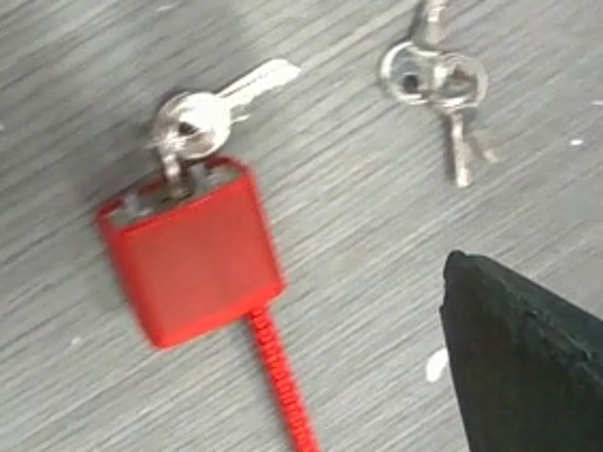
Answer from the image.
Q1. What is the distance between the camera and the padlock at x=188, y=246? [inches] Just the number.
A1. 7.6

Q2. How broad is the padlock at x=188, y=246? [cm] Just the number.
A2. 3.3

